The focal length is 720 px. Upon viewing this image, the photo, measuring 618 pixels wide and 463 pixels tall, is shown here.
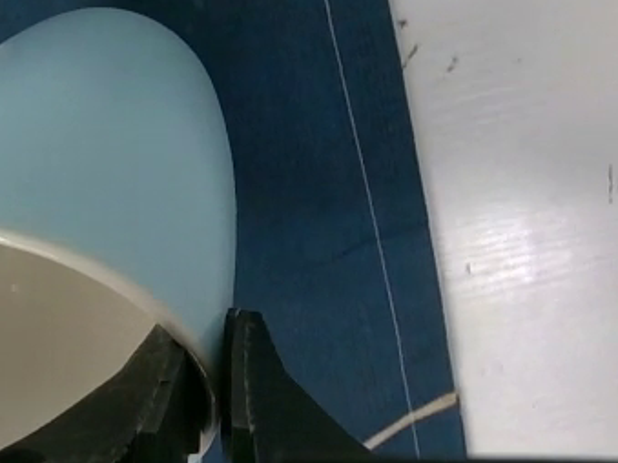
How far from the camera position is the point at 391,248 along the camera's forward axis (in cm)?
26.5

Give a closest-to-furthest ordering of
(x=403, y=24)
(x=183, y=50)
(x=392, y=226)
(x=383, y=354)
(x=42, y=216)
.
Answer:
(x=42, y=216) < (x=183, y=50) < (x=403, y=24) < (x=392, y=226) < (x=383, y=354)

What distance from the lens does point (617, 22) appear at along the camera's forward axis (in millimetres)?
239

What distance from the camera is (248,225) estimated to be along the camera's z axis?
0.849 feet

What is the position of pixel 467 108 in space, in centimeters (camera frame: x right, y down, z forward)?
(5.3, -4.2, 24.8)

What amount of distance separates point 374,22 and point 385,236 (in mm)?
75

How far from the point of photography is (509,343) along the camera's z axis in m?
0.285

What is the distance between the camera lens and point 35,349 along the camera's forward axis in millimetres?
172

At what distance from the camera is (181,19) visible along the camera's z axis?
0.230m

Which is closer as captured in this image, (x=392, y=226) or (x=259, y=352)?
(x=259, y=352)

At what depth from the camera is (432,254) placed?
0.875ft

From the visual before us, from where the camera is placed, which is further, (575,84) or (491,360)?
(491,360)

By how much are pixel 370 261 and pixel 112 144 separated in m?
0.151

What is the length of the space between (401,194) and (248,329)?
0.138 meters

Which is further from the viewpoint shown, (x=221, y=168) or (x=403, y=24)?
(x=403, y=24)

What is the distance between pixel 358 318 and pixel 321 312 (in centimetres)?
1.4

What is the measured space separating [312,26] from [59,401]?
0.459ft

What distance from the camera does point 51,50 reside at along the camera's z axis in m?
0.149

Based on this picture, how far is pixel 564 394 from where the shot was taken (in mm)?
295

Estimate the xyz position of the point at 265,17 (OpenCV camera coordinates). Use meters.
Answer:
(-0.015, -0.069, 0.231)

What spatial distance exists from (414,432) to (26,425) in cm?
17.7

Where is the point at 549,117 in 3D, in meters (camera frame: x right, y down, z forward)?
(0.081, -0.039, 0.250)

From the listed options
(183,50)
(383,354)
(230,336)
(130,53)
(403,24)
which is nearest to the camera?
(230,336)
